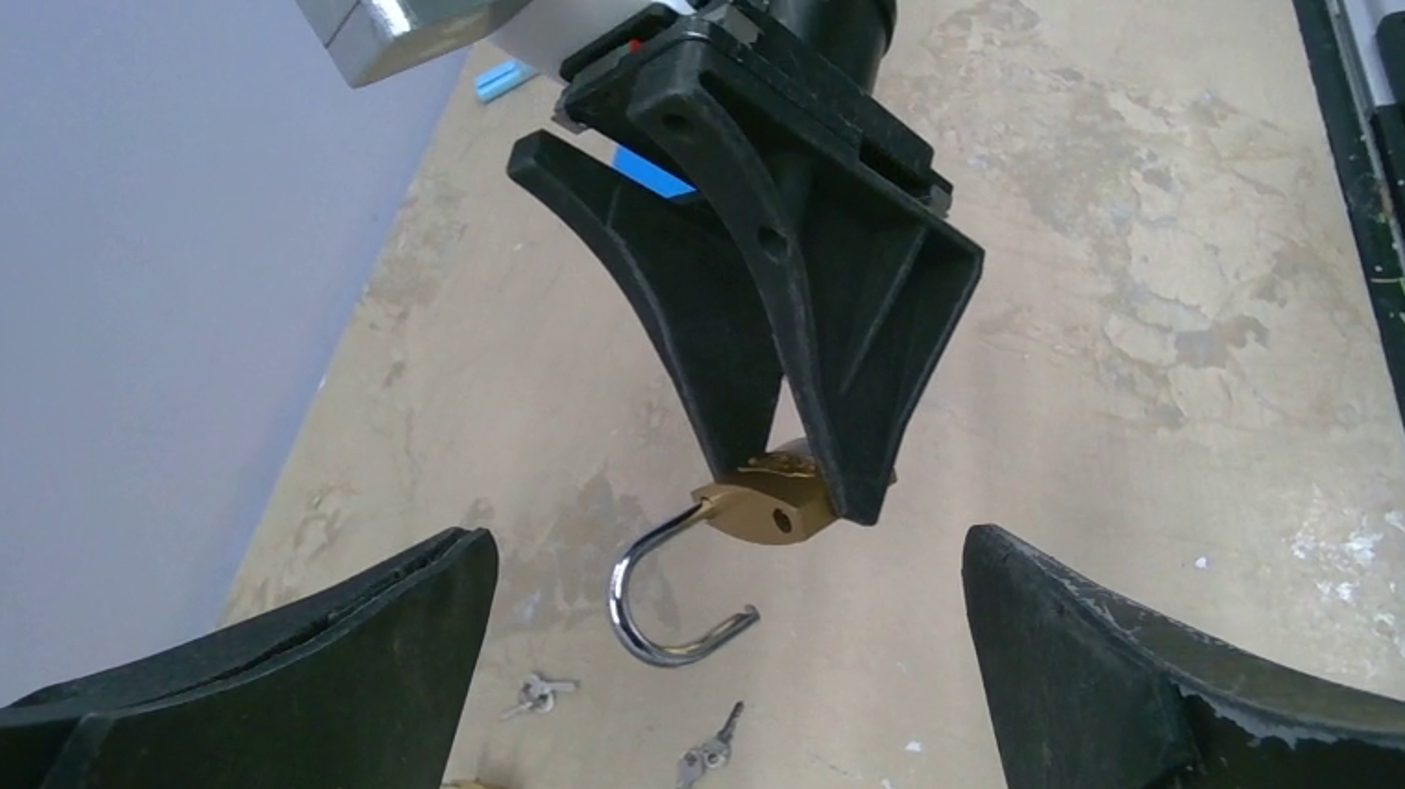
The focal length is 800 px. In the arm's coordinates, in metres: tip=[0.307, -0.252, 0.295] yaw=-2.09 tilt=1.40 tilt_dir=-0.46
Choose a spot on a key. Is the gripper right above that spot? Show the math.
Key: at (692, 765)
Going straight down, the gripper lands at: (924, 766)
Offset right in the picture ≈ -0.115 m
Offset up in the picture ≈ 0.003 m
Picture right, in the arm's axes = (cos(yaw), sin(yaw)) = (cos(-2.09), sin(-2.09)) = (-0.496, -0.868)
Picture up, in the arm's axes = (-sin(yaw), cos(yaw)) = (0.868, -0.496)
Move = offset right × picture right + offset up × picture up = -0.115 × (-0.496, -0.868) + 0.003 × (0.868, -0.496) = (0.060, 0.098) m
Goal = tip + move = (0.307, -0.252) + (0.060, 0.098) = (0.367, -0.154) m
Length of the move = √(0.060² + 0.098²) = 0.115 m
Lined up (within 0.02 m)? 0.115 ≥ 0.02, so no
